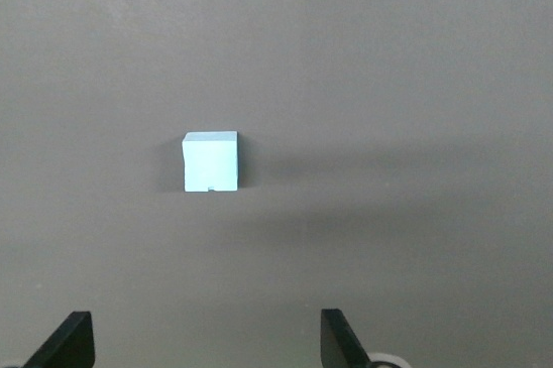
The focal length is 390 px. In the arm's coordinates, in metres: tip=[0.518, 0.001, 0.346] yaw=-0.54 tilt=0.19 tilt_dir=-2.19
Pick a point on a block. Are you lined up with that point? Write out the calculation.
Block: pixel (211, 158)
Going straight down, the gripper lands at: (227, 173)
Offset right in the image: about -0.018 m
Offset up in the image: about 0.016 m
Image right, in the arm's axes = (cos(yaw), sin(yaw)) = (cos(-0.54), sin(-0.54)) = (0.858, -0.514)
Image up, in the arm's axes = (-sin(yaw), cos(yaw)) = (0.514, 0.858)
Move = offset right * image right + offset up * image up = -0.018 * (0.858, -0.514) + 0.016 * (0.514, 0.858) = (-0.007, 0.023) m
Goal = tip + move = (0.518, 0.001) + (-0.007, 0.023) = (0.511, 0.024) m
Length of the move = sqrt((-0.007)^2 + 0.023^2) = 0.024 m
Lined up (within 0.02 m)? 0.024 >= 0.02, so no
